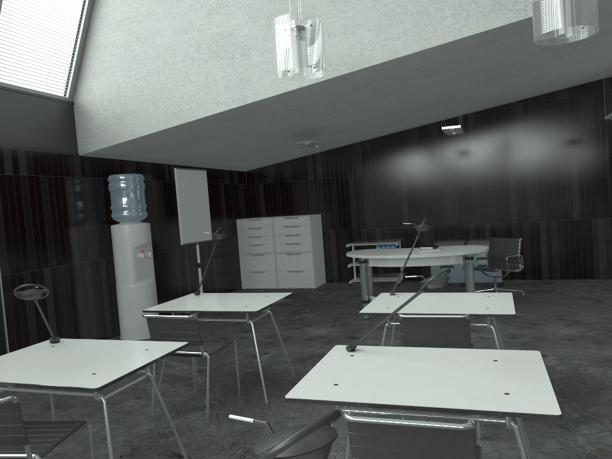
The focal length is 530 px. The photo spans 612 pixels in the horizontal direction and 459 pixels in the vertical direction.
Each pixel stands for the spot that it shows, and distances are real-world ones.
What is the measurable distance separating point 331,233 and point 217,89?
4336 millimetres

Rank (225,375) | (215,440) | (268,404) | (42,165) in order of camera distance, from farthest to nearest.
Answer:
(42,165)
(225,375)
(268,404)
(215,440)

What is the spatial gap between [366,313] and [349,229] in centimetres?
557

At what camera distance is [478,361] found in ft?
7.07

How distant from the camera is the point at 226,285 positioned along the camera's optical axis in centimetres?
840

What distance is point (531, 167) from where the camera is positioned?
783 cm

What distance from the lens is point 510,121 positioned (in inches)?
311

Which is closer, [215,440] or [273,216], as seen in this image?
[215,440]

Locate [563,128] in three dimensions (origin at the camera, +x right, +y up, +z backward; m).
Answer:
(3.72, 1.47, -7.67)

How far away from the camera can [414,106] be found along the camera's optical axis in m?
6.65

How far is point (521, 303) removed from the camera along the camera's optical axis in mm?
6312

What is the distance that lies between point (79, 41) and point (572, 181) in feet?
21.9

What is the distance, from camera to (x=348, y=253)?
621 cm

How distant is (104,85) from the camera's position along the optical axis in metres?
5.36

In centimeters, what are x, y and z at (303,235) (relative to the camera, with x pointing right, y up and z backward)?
(-3, -9, -841)

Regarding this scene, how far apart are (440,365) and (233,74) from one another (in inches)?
142

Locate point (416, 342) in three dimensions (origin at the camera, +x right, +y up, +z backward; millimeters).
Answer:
(625, -635, -2987)

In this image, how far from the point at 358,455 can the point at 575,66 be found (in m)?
6.10

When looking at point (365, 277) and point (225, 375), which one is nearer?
point (225, 375)

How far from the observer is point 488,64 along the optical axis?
5311 mm

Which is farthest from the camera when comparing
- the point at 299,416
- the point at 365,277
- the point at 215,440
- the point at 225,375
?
the point at 365,277

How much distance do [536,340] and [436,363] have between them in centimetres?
302

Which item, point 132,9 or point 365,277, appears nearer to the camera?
point 132,9
